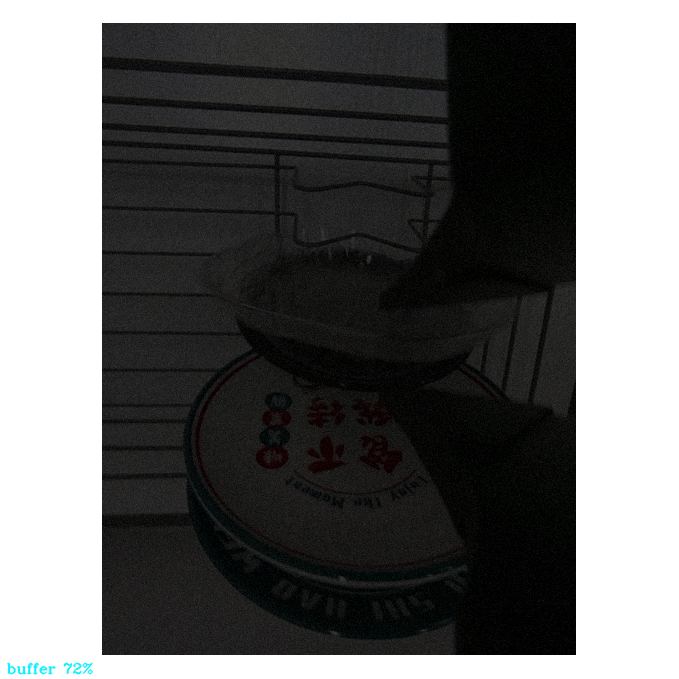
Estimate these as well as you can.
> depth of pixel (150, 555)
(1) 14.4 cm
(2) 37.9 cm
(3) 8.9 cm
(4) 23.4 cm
2
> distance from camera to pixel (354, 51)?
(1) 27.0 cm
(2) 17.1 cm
1
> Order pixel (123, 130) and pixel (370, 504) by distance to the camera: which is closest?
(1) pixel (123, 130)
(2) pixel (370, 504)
2
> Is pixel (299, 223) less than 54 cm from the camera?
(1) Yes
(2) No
1
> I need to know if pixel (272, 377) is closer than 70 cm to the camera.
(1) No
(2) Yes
2
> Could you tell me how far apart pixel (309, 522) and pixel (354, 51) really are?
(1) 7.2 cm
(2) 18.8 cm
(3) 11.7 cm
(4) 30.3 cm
4
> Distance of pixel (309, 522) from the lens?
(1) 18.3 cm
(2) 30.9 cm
1
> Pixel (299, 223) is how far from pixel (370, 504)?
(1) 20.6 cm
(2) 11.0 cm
1
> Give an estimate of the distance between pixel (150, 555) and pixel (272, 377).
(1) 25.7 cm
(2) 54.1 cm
1
